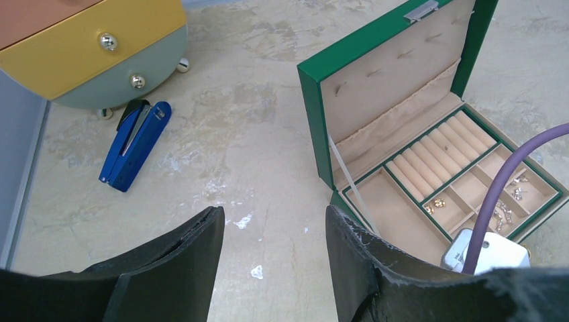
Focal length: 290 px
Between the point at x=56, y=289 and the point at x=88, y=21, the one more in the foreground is the point at x=56, y=289.
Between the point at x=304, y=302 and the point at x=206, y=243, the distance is 11 inches.
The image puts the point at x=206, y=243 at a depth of 4 inches.
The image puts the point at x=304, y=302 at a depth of 14 inches.
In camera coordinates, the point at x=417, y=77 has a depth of 13 inches.
